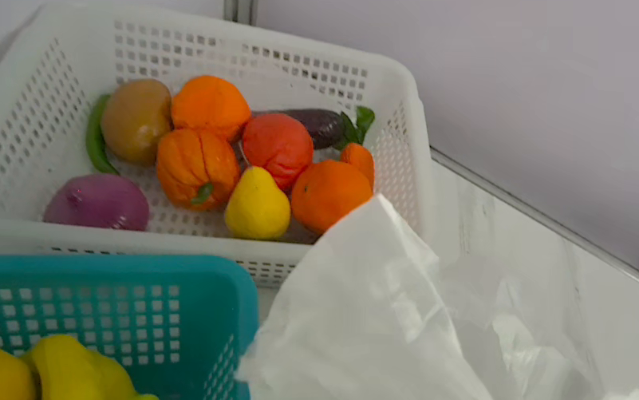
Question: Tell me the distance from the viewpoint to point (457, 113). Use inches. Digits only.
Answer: 27.2

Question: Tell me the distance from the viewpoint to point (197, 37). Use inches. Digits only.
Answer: 23.2

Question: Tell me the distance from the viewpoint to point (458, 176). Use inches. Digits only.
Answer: 25.9

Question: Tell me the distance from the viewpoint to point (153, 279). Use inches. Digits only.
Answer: 16.2

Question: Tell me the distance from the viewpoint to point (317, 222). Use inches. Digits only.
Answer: 20.1

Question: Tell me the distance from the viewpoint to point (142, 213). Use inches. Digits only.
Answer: 19.8

